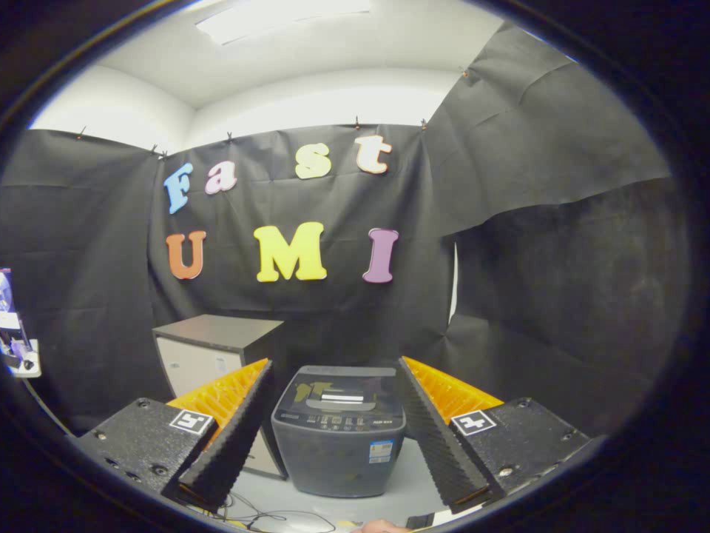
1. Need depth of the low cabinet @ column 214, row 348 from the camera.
Looks like 20.9 inches.
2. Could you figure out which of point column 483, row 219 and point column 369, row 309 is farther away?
Point column 369, row 309, I'd say.
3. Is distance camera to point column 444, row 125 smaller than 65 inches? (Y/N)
Y.
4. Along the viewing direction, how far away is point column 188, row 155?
44.9 inches or so.
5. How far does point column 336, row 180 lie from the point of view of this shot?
Its depth is about 45.1 inches.
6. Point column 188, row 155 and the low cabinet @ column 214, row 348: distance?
Approximately 58.3 inches.
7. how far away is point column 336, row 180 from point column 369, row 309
approx 30.2 inches
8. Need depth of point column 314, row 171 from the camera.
44.8 inches, roughly.
